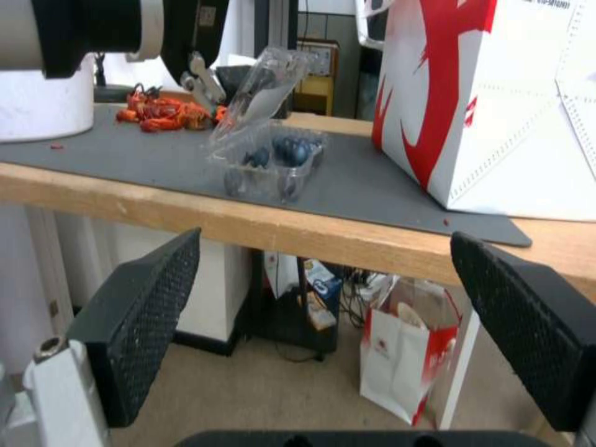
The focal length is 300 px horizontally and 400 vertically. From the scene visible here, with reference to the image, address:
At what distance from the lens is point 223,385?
44.34 inches

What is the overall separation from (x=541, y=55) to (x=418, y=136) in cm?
12.7

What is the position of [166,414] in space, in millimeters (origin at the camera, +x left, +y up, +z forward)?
(453, -480, 1030)

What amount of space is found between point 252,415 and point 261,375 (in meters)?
0.141

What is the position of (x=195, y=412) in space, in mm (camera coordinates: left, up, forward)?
(356, -480, 1041)

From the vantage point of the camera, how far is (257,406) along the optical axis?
1.075 m

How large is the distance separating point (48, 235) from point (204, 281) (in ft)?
1.815

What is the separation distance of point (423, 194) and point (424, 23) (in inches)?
5.88

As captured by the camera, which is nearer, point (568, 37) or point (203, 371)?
point (568, 37)

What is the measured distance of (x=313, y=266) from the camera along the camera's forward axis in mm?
1568

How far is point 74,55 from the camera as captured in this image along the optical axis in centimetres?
15.3

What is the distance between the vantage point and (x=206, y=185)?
32.9cm

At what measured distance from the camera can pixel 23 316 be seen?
101.9cm

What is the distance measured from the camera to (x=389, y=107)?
45.3cm

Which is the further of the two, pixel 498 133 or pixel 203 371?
pixel 203 371

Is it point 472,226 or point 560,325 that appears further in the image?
point 472,226

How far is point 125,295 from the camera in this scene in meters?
0.076
